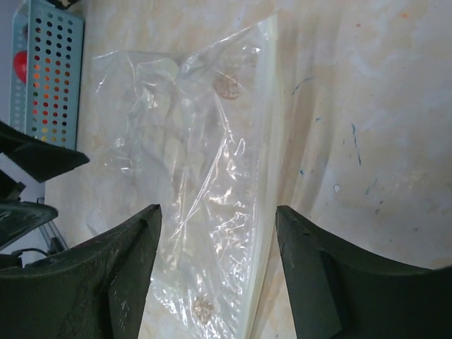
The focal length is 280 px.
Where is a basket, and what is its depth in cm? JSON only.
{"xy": [44, 102], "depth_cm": 47.7}
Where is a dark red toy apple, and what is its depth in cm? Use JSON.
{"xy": [19, 61], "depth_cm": 55.1}
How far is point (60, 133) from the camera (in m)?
0.50
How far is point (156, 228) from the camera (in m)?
0.14
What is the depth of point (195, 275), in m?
0.26
